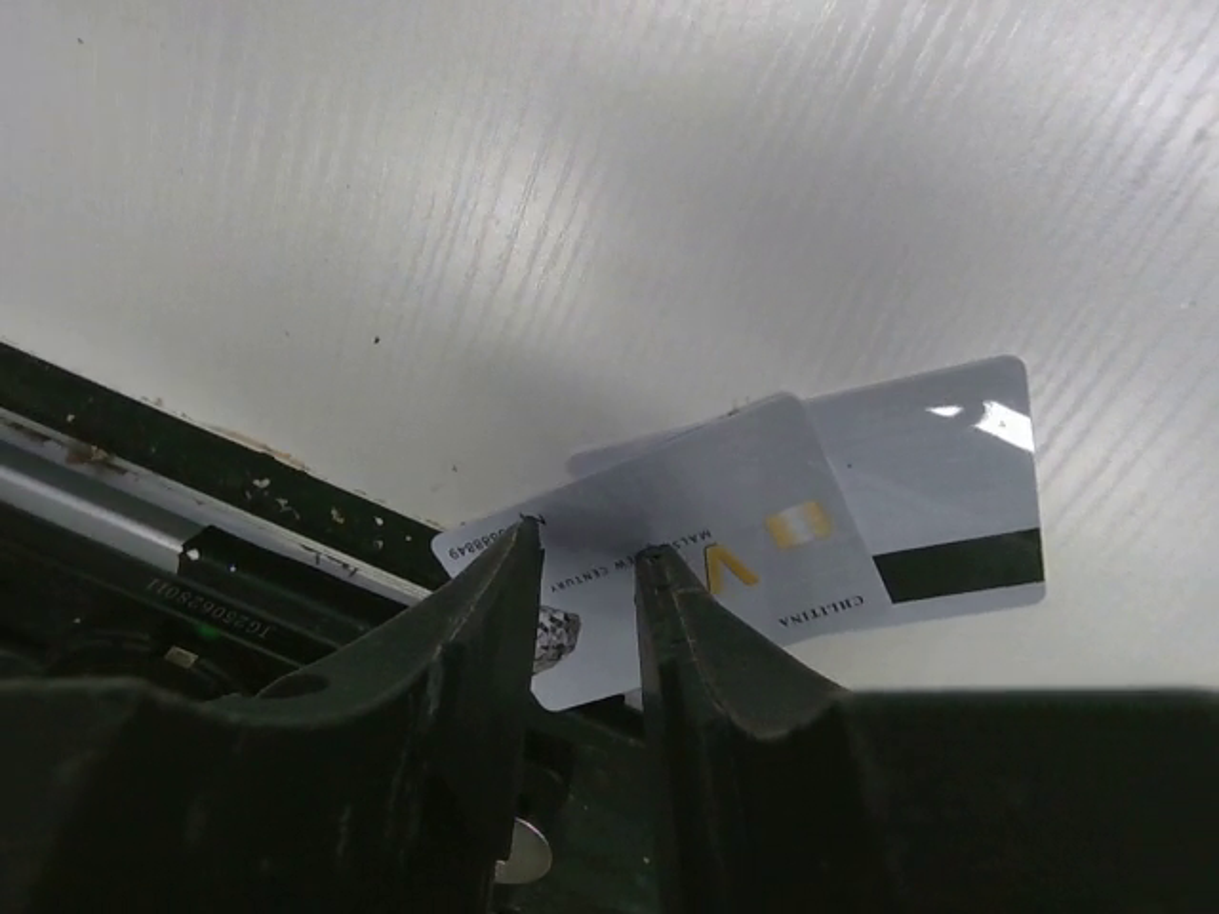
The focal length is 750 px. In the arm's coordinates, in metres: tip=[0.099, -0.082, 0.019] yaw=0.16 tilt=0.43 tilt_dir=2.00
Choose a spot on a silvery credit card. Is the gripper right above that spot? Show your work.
Silvery credit card: pixel (928, 452)
Going straight down, the gripper lands at: (589, 537)
Offset right in the image ≈ 0.065 m
Offset up in the image ≈ 0.024 m
Image right, in the arm's axes = (cos(yaw), sin(yaw)) = (cos(0.16), sin(0.16)) = (0.987, 0.159)
Image up, in the arm's axes = (-sin(yaw), cos(yaw)) = (-0.159, 0.987)
Move = offset right * image right + offset up * image up = 0.065 * (0.987, 0.159) + 0.024 * (-0.159, 0.987) = (0.060, 0.034) m
New position = tip + move = (0.099, -0.082) + (0.060, 0.034) = (0.159, -0.048) m
Distance to move = sqrt(0.060^2 + 0.034^2) = 0.069 m
Lined up (within 0.02 m)? 0.069 >= 0.02, so no
